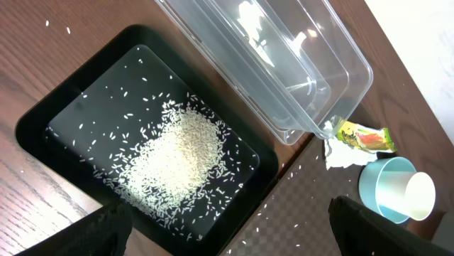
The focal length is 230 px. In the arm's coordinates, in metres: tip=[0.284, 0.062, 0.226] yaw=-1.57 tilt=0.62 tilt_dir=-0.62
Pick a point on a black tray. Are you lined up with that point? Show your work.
Black tray: pixel (69, 107)
Spot straight below the gripper: (161, 158)
Gap right in the image ≈ -0.107 m
Gap up in the image ≈ 0.062 m
Image right, in the arm's axes = (cos(yaw), sin(yaw)) = (cos(-1.57), sin(-1.57)) = (0.001, -1.000)
Image up, in the arm's axes = (-sin(yaw), cos(yaw)) = (1.000, 0.001)
Move = gap right × image right + gap up × image up = -0.107 × (0.001, -1.000) + 0.062 × (1.000, 0.001) = (0.062, 0.107) m
New position = tip + move = (0.284, 0.062) + (0.062, 0.107) = (0.346, 0.169) m
Distance to move = √(0.062² + 0.107²) = 0.124 m
Lined up (within 0.02 m)? 0.124 ≥ 0.02, so no
